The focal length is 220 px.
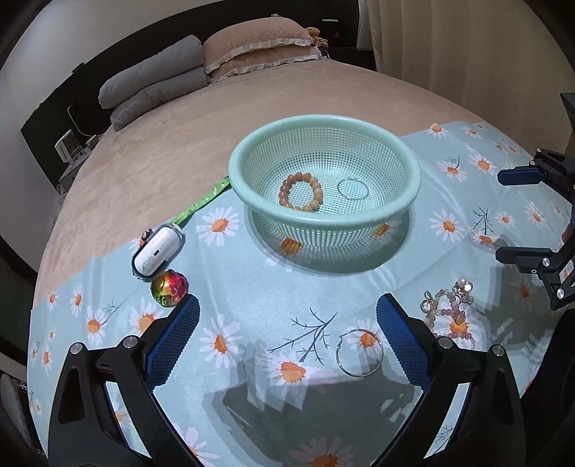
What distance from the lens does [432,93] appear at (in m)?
0.593

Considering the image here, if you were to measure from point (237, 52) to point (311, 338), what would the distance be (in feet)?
4.445

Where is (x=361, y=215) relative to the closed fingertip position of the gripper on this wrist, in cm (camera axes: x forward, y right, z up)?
(3.3, 5.7, 4.9)

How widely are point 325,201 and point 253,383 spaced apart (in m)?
0.226

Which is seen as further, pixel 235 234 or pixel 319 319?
pixel 235 234

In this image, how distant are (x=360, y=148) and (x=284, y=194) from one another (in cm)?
13.2

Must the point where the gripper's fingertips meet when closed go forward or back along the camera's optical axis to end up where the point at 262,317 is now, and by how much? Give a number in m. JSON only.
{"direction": "forward", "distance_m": 0.071}

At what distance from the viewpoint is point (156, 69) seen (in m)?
0.757

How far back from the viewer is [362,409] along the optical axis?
0.136m

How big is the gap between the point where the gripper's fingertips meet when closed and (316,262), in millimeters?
106

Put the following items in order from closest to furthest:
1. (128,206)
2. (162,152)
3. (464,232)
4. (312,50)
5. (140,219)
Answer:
1. (464,232)
2. (140,219)
3. (128,206)
4. (162,152)
5. (312,50)

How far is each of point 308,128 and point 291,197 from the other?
0.349ft

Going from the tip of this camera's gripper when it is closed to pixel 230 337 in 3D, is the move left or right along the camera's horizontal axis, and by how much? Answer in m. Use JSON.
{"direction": "left", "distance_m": 0.054}

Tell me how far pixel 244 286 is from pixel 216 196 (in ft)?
0.494

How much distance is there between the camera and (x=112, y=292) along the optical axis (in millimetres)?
234

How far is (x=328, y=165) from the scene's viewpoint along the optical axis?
0.325 m

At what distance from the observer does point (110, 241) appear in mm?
300

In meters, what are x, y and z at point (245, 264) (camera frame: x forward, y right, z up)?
(0.238, -0.046, -0.034)

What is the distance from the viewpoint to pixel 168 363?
2.75 inches

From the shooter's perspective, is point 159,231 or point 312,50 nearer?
point 159,231

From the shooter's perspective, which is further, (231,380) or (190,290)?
(190,290)

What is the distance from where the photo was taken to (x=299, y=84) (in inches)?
25.72

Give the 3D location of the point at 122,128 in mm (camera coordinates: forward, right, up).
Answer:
(856, -897, 577)

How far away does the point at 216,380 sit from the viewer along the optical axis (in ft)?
0.544

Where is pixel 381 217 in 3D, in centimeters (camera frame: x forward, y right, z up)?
(16.3, 7.4, 1.3)

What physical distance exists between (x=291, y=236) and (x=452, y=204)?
0.243m

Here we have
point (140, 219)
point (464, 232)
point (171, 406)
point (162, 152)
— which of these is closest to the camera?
point (171, 406)
